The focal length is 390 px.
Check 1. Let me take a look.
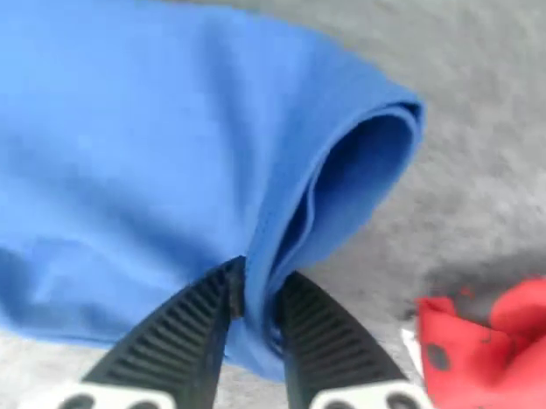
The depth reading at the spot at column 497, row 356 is 5.4 inches.
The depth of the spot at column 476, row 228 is 6.0 inches.
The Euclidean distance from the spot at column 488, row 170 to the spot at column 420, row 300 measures 2.3 inches.
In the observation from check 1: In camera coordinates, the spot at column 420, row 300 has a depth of 6.3 inches.
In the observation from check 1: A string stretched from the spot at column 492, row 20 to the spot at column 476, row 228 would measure 2.9 inches.
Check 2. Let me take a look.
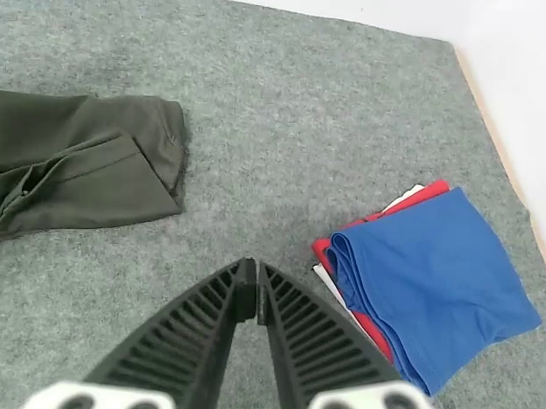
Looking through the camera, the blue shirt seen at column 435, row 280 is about 13.9 inches away.
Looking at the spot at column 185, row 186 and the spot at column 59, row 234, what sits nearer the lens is the spot at column 59, row 234.
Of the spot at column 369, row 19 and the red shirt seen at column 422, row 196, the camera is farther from the spot at column 369, row 19.
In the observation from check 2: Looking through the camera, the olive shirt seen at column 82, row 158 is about 14.0 inches away.
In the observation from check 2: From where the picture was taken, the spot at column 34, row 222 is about 12.7 inches away.
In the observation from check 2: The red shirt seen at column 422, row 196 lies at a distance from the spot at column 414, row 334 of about 5.7 inches.
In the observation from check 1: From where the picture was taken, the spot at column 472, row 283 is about 6.5 inches away.
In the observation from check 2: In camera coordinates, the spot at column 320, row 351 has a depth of 3.6 inches.
